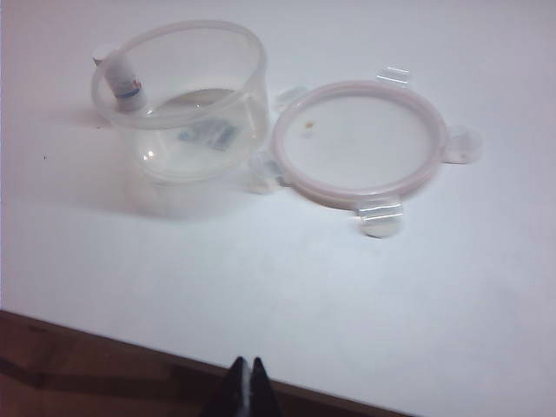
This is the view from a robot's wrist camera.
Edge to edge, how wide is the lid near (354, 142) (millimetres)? To fit around the lid near (354, 142), the fingers should spread 157 mm.
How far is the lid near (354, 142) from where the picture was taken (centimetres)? Seen from the camera, the lid near (354, 142) lies at a depth of 36.7 cm.
